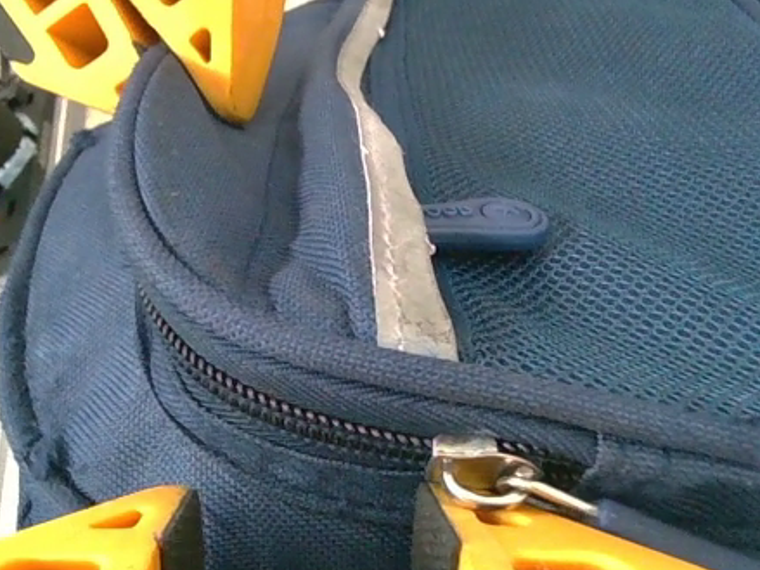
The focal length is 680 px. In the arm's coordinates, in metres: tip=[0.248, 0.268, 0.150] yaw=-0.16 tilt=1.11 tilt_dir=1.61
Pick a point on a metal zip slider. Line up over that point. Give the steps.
Metal zip slider: pixel (492, 473)
Spot straight below the gripper: (310, 515)
Offset right in the image: about 0.026 m
Offset up in the image: about 0.001 m
Image right, in the arm's axes = (cos(yaw), sin(yaw)) = (cos(-0.16), sin(-0.16)) = (0.987, -0.159)
Image up, in the arm's axes = (-sin(yaw), cos(yaw)) = (0.159, 0.987)
Move = offset right * image right + offset up * image up = 0.026 * (0.987, -0.159) + 0.001 * (0.159, 0.987) = (0.026, -0.003) m
New position = tip + move = (0.248, 0.268) + (0.026, -0.003) = (0.274, 0.265) m
Distance to move = sqrt(0.026^2 + (-0.003)^2) = 0.026 m
Lined up before the move (within 0.02 m)? 0.026 >= 0.02, so no
